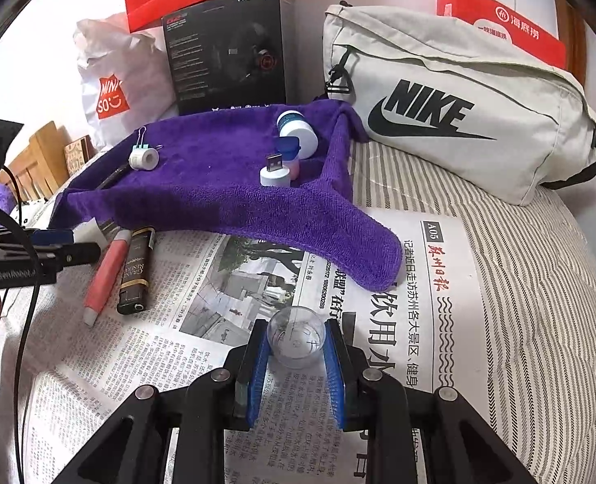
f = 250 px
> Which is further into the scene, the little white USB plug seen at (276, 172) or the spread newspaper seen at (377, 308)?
little white USB plug
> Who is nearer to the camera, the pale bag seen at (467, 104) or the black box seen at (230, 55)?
pale bag
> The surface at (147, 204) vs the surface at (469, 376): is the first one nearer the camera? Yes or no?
No
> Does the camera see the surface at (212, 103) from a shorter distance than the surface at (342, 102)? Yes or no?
No
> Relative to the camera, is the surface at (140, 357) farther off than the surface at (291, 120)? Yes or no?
No
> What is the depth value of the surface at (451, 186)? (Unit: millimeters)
224
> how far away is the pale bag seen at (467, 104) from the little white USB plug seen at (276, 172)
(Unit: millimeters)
199
